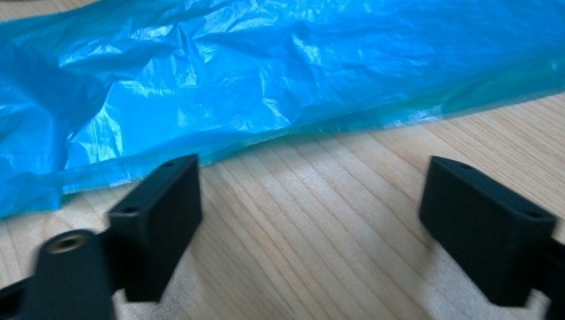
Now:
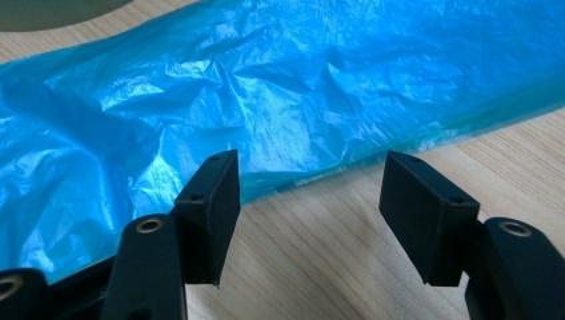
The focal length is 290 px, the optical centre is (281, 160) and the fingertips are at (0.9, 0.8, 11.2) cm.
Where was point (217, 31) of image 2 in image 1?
[186, 1]
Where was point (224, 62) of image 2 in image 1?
[187, 28]
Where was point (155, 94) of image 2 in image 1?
[113, 54]
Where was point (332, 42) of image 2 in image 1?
[301, 16]
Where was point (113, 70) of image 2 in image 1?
[78, 31]
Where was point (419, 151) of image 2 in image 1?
[383, 128]
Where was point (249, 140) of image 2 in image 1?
[200, 102]
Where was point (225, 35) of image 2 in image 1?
[193, 4]
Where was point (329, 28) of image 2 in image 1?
[300, 4]
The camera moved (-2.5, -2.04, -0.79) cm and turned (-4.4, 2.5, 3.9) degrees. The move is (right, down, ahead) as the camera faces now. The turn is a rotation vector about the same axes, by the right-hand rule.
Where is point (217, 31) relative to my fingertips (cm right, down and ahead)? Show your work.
Match in image 1: (186, 1)
Lens distortion: small
With the camera's turn undone = (186, 1) rotated by (4.4, -2.5, -3.9) degrees = (155, -24)
Parallax in x = 155 − 217 = -62 px
Pixels from centre = 155 − 281 = -126 px
Depth = (focal length × move right − pixels from centre × move ahead) / parallax = (290 × (-2.5) − (-126) × (-0.79)) / (-62) = (-725 − 99.54) / (-62) = -824.54 / (-62) = 13.3 cm
Right of the camera = (x − centre x) × depth / focal length = (217 − 281) × 13.3 / 290 = -2.9 cm
Down from the camera = (y − centre y) × depth / focal length = (31 − 160) × 13.3 / 290 = -5.9 cm
Offset = (right, down, depth) − fingertips = (-2.9, -5.9, 13.3) − (0.9, 0.8, 11.2) = (-3.8, -6.7, 2.1) cm
Between the fingers? no
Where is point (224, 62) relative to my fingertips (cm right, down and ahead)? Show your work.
Match in image 1: (187, 28)
Lens distortion: small
With the camera's turn undone = (187, 28) rotated by (4.4, -2.5, -3.9) degrees = (159, 5)
Parallax in x = 159 − 224 = -65 px
Pixels from centre = 159 − 281 = -122 px
Depth = (focal length × move right − pixels from centre × move ahead) / parallax = (290 × (-2.5) − (-122) × (-0.79)) / (-65) = (-725 − 96.38) / (-65) = -821.38 / (-65) = 12.6 cm
Right of the camera = (x − centre x) × depth / focal length = (224 − 281) × 12.6 / 290 = -2.5 cm
Down from the camera = (y − centre y) × depth / focal length = (62 − 160) × 12.6 / 290 = -4.3 cm
Offset = (right, down, depth) − fingertips = (-2.5, -4.3, 12.6) − (0.9, 0.8, 11.2) = (-3.4, -5.1, 1.4) cm
Between the fingers? no
